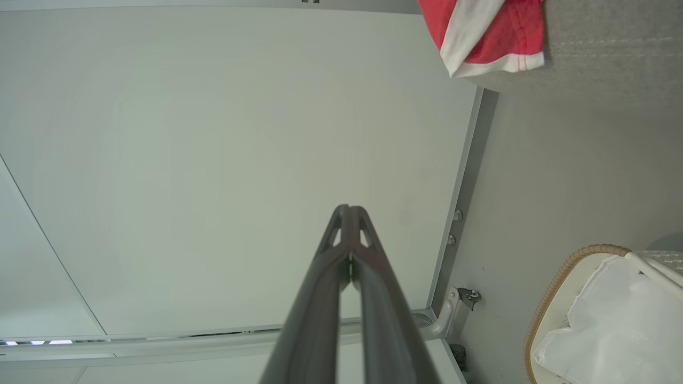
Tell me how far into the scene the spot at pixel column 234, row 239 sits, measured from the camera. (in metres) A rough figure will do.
I'd say 0.76m.
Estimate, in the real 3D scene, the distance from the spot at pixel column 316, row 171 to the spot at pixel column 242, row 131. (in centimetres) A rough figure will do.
About 21cm apart.
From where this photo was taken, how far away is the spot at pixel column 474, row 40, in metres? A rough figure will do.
Close to 0.19m.
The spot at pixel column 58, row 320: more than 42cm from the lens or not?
Yes
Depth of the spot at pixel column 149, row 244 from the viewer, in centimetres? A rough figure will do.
74cm, roughly.
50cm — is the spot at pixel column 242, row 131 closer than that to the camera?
No
